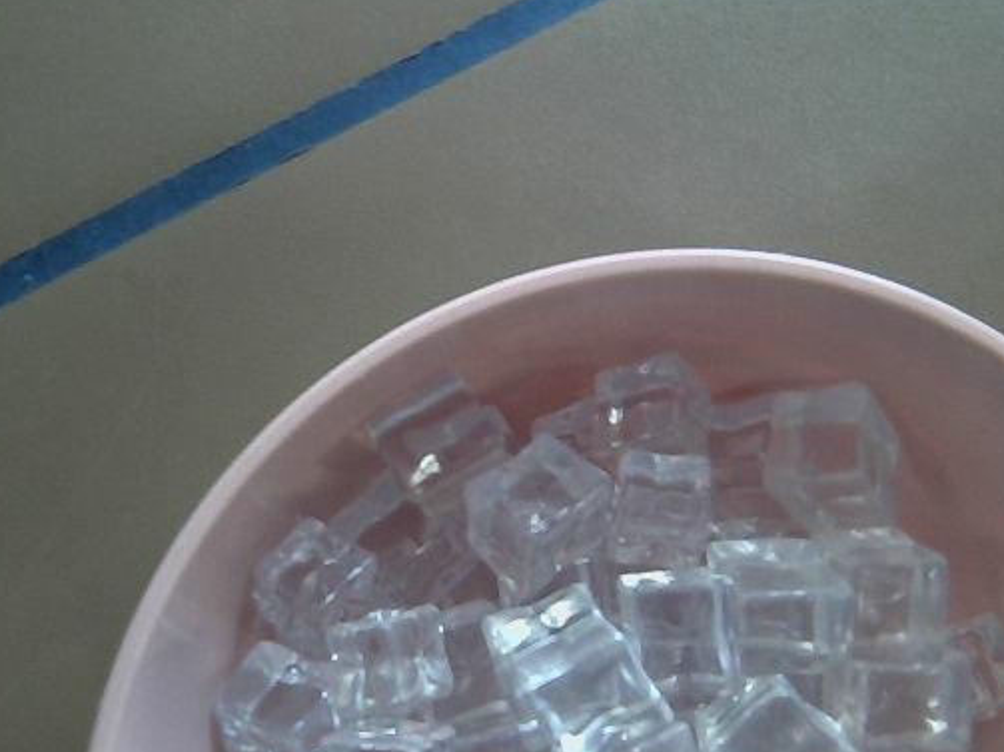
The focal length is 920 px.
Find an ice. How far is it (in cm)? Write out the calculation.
Position in the image: (541, 505)
Endpoints: (480, 553), (603, 472)
Span in pixels = √((603 - 480)² + (553 - 472)²) = 147 px
Real span ≈ 3.1 cm
Depth = focal length × real span / span in pixels = 920 × 3.1 / 147 = 19.4 cm
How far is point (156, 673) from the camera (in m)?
0.156
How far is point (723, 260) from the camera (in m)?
0.152
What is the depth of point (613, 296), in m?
0.162
